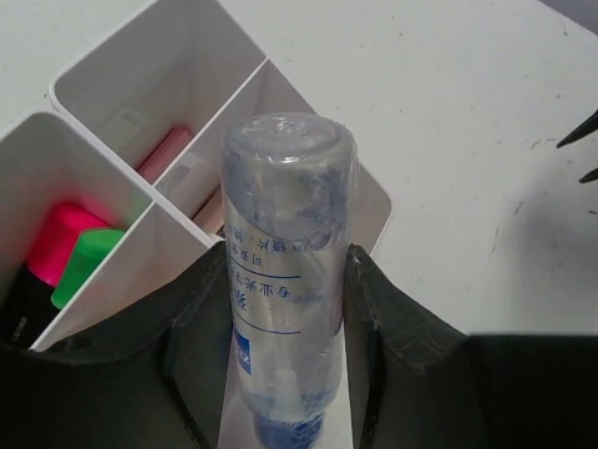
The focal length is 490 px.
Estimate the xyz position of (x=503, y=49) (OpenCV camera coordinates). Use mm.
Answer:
(212, -181, 492)

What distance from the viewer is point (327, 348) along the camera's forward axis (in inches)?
5.37

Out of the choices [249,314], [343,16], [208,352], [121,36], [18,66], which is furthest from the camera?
[343,16]

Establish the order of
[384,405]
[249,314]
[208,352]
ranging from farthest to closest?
1. [249,314]
2. [208,352]
3. [384,405]

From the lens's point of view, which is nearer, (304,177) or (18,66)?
(304,177)

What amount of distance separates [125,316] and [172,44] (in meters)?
0.181

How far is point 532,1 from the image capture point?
0.553 metres

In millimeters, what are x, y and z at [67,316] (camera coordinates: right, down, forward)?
(-78, 31, 167)

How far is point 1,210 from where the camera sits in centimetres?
18.2

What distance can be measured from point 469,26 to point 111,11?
0.346 metres

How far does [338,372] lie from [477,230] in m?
0.262

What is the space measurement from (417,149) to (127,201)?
0.860 ft

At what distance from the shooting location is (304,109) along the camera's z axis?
0.252 meters

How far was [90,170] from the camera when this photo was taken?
0.193 meters

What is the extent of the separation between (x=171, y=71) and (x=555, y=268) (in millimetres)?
316

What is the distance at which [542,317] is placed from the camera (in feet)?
1.164

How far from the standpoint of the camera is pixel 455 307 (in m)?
0.338

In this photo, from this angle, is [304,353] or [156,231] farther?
[156,231]

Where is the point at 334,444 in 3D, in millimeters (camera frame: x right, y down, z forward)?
(20, 123, 278)

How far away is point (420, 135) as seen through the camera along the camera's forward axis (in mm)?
403

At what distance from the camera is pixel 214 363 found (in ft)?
0.367

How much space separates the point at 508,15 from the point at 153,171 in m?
0.443

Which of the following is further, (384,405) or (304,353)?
(304,353)
